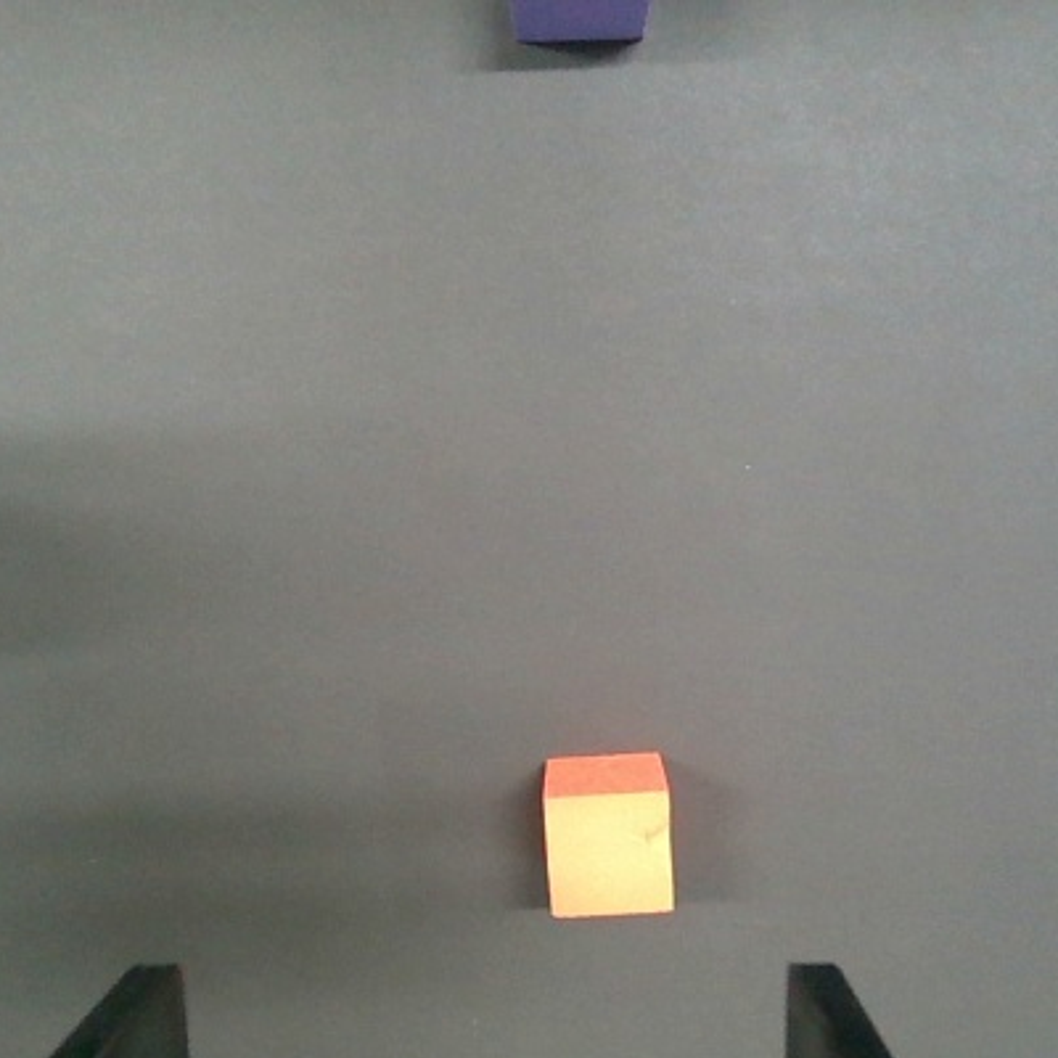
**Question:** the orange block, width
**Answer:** Something like 6.3 cm.

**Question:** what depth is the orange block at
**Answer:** It's 49.5 cm away.

